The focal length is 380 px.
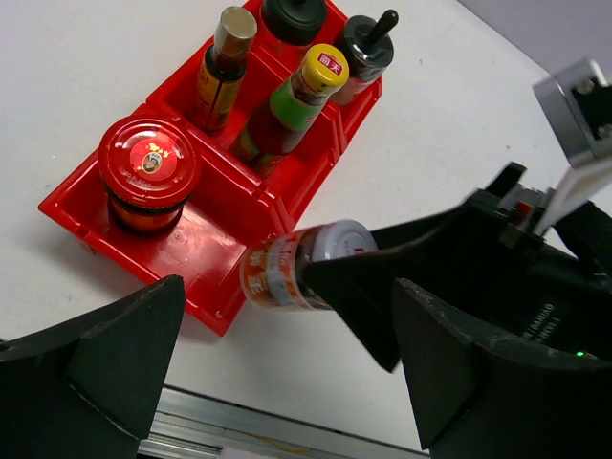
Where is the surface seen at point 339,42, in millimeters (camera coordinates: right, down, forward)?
(41, -190, 371)

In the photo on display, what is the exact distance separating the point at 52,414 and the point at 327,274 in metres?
0.162

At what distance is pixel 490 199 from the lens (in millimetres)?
155

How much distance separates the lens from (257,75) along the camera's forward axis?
0.389 m

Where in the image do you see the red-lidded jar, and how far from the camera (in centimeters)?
(148,163), 24.5 centimeters

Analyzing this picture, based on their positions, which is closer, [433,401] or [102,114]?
[433,401]

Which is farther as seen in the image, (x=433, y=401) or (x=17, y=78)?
(x=17, y=78)

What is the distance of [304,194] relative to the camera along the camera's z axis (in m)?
0.396

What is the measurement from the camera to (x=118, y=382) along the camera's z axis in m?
0.097

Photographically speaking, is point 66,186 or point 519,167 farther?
point 66,186

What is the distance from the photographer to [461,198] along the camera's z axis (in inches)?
21.41

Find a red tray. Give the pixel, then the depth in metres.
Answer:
(206,252), 0.381 metres

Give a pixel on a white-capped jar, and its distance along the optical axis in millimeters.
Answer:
[288,273], 253 millimeters

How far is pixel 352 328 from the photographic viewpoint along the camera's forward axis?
0.212 m

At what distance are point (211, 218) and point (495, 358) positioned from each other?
349 mm

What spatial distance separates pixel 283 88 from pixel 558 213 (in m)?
0.203

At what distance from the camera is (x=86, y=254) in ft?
1.123

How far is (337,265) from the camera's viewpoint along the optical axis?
21.5cm

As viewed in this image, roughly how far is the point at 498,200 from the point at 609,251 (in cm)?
6.7

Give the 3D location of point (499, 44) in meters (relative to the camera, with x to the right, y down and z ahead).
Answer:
(0.346, -0.326, 0.640)
